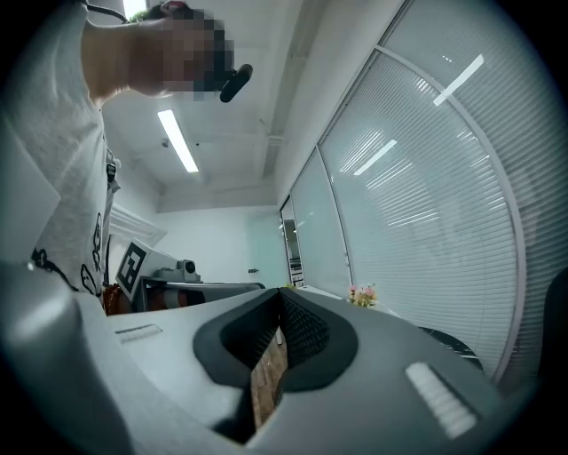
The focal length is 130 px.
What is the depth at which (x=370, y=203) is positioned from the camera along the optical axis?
841 millimetres

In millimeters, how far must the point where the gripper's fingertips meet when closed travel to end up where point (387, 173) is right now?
943

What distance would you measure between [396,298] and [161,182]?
4691mm

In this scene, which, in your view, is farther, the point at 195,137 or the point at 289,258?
the point at 289,258

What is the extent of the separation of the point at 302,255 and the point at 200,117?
2859mm

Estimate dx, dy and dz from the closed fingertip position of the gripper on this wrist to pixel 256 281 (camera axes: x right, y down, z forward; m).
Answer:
(-0.586, 1.191, 2.665)

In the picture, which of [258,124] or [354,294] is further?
[258,124]

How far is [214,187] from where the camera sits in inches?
123.00

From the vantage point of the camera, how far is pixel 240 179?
3.33 metres

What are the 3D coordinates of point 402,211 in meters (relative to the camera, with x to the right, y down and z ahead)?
(0.681, -0.076, 0.615)

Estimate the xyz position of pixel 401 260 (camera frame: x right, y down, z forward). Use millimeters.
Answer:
(702, 216, 628)

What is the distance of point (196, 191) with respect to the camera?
118.10 inches

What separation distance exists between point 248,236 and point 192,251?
4.341 ft

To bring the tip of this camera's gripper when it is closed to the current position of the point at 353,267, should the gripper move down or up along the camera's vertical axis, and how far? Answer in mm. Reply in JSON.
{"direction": "down", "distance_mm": 304}

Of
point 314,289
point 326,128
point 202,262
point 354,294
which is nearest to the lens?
point 354,294

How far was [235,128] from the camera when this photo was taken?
204.7 centimetres

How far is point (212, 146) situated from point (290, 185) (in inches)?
70.72

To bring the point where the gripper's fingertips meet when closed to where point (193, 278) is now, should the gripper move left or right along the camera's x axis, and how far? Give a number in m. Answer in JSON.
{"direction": "left", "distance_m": 0.134}

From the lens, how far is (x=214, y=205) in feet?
9.87

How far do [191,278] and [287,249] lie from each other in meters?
2.94

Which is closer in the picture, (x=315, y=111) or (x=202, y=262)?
(x=315, y=111)

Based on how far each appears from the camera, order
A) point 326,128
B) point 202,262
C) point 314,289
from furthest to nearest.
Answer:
point 202,262
point 314,289
point 326,128

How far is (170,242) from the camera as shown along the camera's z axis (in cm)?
256.6

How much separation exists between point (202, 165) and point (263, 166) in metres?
1.44

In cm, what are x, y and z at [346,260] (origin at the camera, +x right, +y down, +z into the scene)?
(55.5, 31.9, 108.7)

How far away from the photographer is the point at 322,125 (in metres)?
1.19

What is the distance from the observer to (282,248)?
307.9cm
